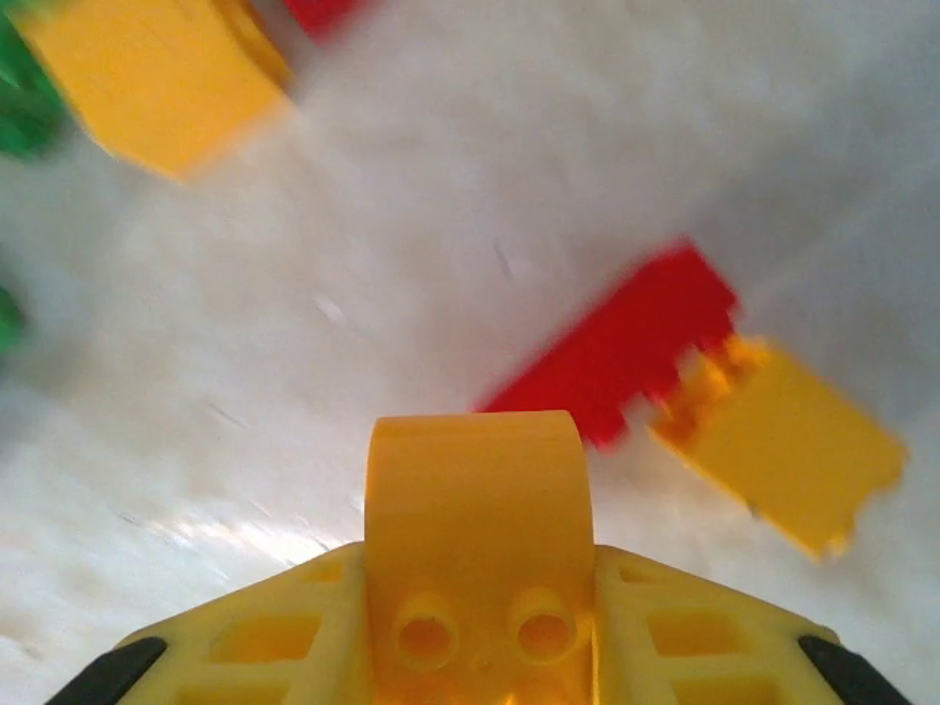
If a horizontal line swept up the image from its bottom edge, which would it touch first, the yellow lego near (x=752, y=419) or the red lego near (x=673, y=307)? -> The yellow lego.
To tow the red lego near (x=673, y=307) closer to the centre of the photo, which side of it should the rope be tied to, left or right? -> Left.
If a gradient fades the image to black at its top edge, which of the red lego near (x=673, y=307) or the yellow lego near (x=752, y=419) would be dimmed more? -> The red lego.
